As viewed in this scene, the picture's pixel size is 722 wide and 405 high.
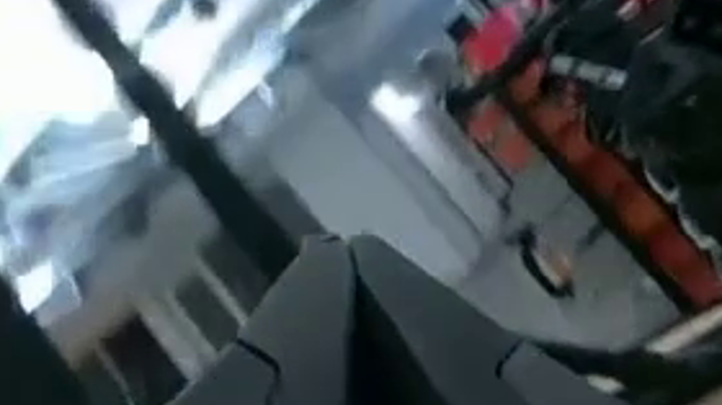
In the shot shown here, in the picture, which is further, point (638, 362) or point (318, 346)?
point (638, 362)

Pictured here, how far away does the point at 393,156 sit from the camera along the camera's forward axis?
5.49 meters

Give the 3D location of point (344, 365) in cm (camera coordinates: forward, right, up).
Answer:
(7.2, -0.2, -1.4)

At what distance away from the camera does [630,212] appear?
9.031ft

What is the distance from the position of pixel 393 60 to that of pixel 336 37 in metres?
0.42

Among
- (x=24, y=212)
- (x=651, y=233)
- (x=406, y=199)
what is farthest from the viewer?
(x=406, y=199)

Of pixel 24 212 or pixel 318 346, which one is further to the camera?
pixel 24 212

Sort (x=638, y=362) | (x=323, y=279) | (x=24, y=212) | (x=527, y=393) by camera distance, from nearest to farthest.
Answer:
(x=527, y=393) < (x=323, y=279) < (x=638, y=362) < (x=24, y=212)

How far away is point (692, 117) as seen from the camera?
21.43 inches

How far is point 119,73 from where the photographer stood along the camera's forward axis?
0.82 m

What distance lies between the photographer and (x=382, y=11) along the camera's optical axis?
209.98 inches

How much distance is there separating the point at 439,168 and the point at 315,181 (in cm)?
83.6

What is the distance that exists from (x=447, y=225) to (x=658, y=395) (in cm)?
475.6

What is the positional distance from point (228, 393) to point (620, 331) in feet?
12.42

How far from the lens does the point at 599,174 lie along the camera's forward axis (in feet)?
9.02

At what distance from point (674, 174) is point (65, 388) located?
6.126 ft

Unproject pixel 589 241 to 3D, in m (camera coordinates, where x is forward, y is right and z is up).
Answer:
(2.943, 0.753, -0.122)

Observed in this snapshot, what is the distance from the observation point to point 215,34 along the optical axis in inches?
204.74

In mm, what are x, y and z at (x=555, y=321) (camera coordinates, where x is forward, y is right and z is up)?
(4307, 933, -570)

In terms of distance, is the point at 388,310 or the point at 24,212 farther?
the point at 24,212

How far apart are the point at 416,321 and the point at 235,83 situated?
5616mm

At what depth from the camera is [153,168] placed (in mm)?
5475

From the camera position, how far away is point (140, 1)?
4.52 meters
